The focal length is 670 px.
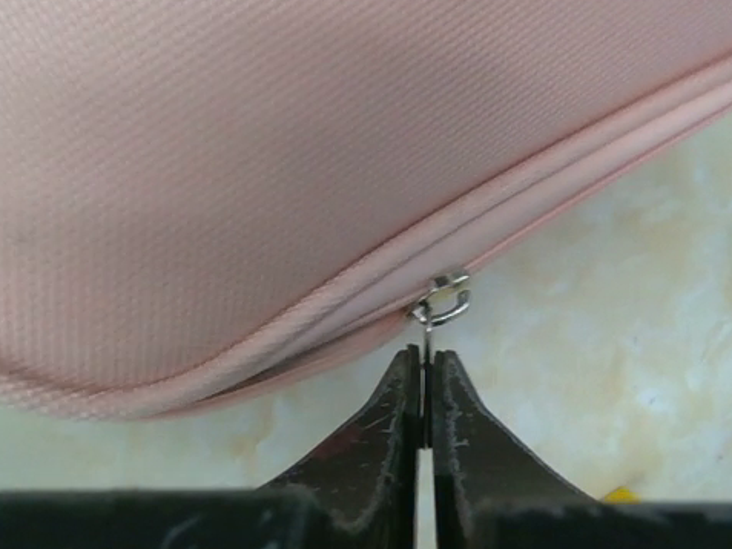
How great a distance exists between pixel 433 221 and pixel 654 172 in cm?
15.8

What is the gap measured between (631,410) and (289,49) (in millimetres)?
217

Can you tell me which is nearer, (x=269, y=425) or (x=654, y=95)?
(x=654, y=95)

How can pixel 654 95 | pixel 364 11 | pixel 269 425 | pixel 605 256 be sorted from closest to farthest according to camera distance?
pixel 364 11, pixel 654 95, pixel 269 425, pixel 605 256

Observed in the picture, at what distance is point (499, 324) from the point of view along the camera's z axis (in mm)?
230

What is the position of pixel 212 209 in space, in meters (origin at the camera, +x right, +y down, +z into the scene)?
(-0.023, -0.010, 0.103)

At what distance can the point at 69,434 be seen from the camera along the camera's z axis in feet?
0.66

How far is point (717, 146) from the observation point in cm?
23.9

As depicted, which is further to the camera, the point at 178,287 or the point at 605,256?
the point at 605,256

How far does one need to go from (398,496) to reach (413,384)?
0.04 m

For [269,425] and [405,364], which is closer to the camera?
[405,364]

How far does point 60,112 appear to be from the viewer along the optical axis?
0.10 m

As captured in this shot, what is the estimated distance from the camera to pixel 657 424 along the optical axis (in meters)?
0.26

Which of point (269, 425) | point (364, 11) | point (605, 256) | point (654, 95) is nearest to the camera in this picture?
point (364, 11)

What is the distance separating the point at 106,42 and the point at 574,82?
73 millimetres

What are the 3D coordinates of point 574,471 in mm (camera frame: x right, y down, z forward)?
(83, 79, 256)

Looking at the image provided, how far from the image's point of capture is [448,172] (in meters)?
0.11

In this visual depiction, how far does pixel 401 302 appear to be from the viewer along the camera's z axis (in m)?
0.12

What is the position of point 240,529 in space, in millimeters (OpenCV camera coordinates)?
(-6, 13, 34)

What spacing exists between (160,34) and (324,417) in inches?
5.91

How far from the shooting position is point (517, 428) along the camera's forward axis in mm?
243

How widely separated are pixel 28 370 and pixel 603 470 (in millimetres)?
222

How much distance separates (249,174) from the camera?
10.2cm
